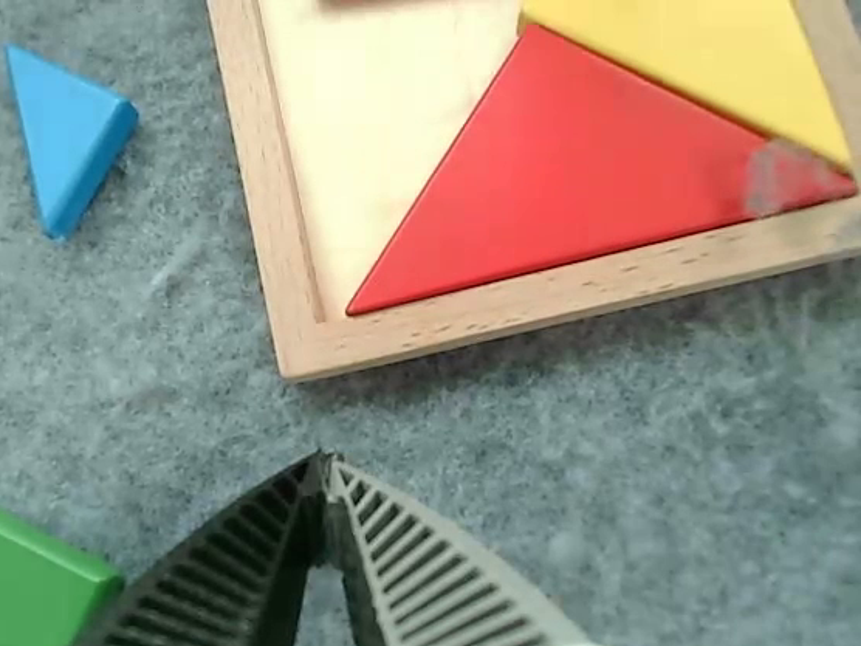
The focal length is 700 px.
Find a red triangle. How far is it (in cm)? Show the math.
Position in the image: (576, 161)
Endpoints: (549, 31), (602, 253)
Span in the image = √((602 − 549)² + (253 − 31)²) = 228 px
True span ≈ 4.6 cm
Distance from the camera = focal length × true span / span in the image = 700 × 4.6 / 228 = 14.1 cm
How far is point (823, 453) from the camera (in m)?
0.126
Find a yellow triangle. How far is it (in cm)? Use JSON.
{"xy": [734, 54], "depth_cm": 13.0}
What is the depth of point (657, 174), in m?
0.129
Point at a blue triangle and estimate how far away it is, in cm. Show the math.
Position in the image: (78, 124)
Endpoints: (27, 143), (136, 120)
Span in the image = √((136 − 27)² + (143 − 120)²) = 111 px
True span ≈ 2.3 cm
Distance from the camera = focal length × true span / span in the image = 700 × 2.3 / 111 = 14.5 cm
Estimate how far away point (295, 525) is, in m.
0.109
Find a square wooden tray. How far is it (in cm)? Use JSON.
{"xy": [325, 208], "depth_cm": 14.4}
